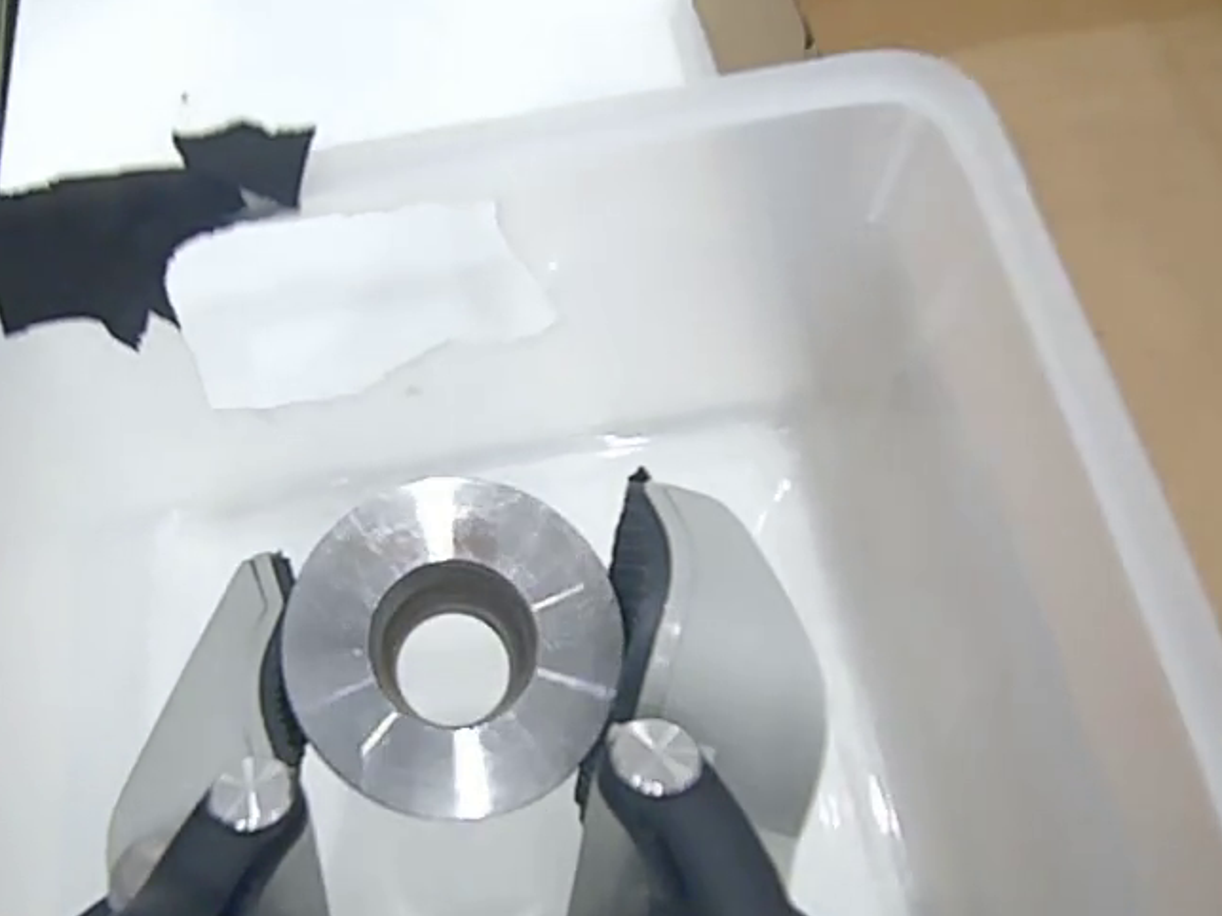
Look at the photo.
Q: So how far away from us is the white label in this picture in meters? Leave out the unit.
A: 0.183
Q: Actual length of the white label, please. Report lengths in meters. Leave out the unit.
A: 0.071
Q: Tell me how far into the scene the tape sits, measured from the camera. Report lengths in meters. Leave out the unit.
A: 0.165
